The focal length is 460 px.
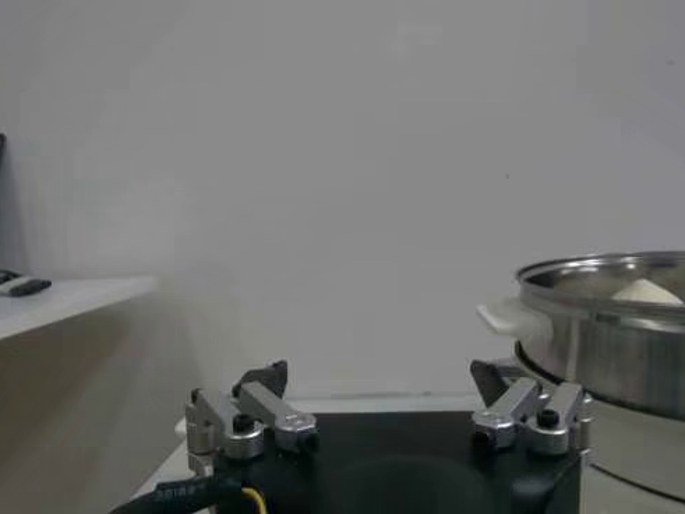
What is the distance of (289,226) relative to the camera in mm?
690

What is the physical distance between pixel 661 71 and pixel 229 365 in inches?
29.88

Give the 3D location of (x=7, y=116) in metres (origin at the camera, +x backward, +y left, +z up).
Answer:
(-0.713, 0.512, 0.214)

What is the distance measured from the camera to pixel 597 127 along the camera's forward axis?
629 mm

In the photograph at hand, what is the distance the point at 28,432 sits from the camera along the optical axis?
0.77m

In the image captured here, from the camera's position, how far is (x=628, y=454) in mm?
312

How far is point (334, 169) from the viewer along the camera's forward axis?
67.3 centimetres

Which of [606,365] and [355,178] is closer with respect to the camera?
[606,365]

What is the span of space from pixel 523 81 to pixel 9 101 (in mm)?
765

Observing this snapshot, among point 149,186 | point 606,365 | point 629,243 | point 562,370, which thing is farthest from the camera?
point 149,186

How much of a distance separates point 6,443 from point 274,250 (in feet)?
1.86

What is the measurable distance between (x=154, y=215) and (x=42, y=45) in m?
0.30

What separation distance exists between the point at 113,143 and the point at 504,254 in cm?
60.7

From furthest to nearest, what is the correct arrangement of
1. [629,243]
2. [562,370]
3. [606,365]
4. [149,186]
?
[149,186] > [629,243] > [562,370] > [606,365]

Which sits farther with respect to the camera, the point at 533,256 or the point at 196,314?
the point at 196,314

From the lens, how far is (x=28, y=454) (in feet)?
2.54

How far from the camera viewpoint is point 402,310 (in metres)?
0.69

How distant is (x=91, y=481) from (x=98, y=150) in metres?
0.55

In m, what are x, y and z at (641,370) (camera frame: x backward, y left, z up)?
(-0.294, -0.198, -0.075)

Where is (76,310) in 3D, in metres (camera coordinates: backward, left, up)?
(-0.520, 0.298, -0.060)

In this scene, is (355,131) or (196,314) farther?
(196,314)

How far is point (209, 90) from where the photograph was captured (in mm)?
677

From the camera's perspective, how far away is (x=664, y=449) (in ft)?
0.96
